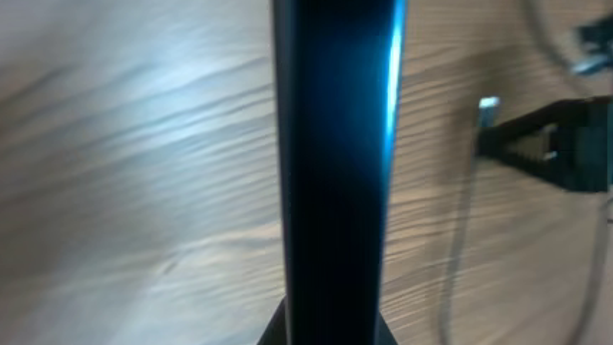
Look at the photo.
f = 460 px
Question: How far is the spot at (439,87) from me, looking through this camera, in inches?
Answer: About 15.9 inches.

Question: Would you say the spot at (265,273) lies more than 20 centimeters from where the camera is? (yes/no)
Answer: Yes.

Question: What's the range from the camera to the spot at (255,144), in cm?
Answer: About 33.1 centimeters.

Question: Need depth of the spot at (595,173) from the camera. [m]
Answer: About 0.301 meters.

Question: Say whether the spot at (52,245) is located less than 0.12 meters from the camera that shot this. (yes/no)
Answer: No.

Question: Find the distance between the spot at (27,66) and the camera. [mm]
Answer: About 268 millimeters.

